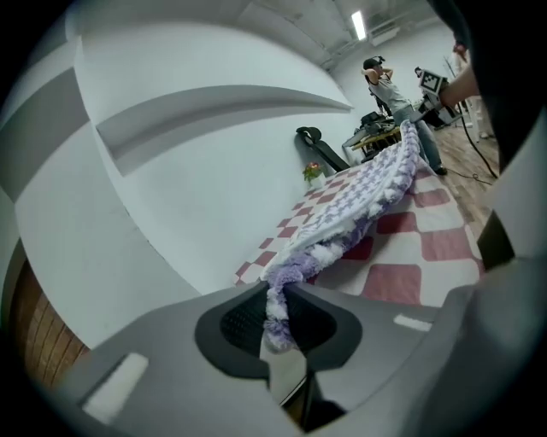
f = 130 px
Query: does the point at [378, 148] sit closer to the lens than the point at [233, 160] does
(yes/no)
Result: No.
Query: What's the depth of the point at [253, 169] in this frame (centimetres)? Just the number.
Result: 65.6
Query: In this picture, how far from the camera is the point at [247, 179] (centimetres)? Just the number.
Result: 62.6
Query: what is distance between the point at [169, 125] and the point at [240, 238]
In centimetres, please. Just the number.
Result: 62.9
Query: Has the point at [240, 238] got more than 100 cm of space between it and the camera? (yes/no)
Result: No.
